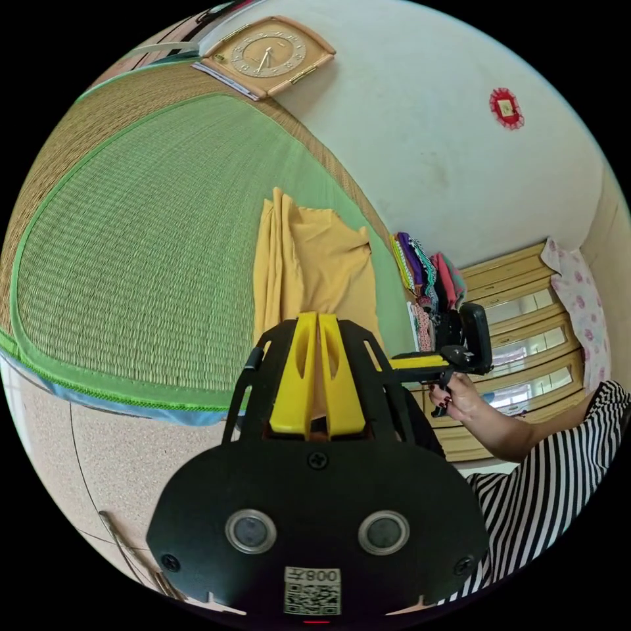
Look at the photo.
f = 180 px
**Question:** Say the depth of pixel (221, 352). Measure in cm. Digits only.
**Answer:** 13.0

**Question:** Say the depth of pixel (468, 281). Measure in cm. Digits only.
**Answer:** 115.1

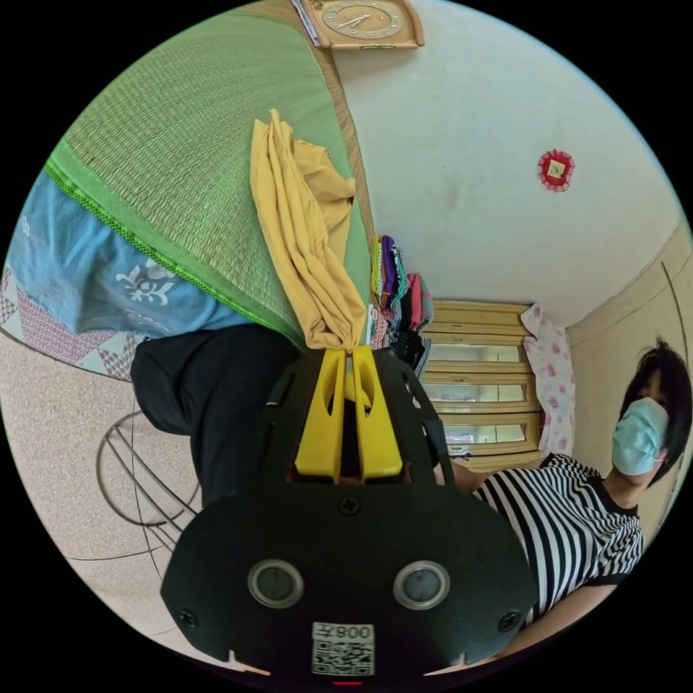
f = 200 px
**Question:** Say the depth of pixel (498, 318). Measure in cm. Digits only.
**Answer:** 133.9

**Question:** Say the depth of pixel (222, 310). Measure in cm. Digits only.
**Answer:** 14.4

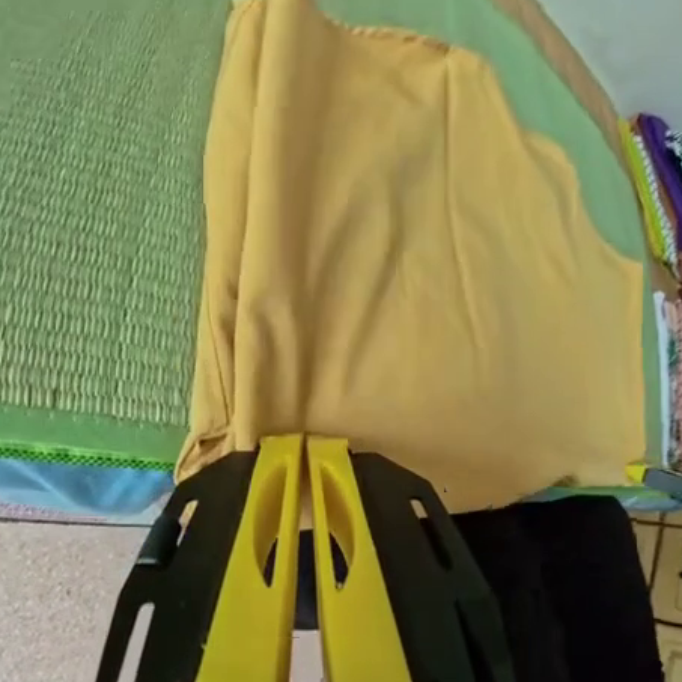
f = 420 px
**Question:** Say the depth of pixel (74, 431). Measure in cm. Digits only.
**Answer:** 11.2

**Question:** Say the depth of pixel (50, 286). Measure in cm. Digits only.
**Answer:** 11.8

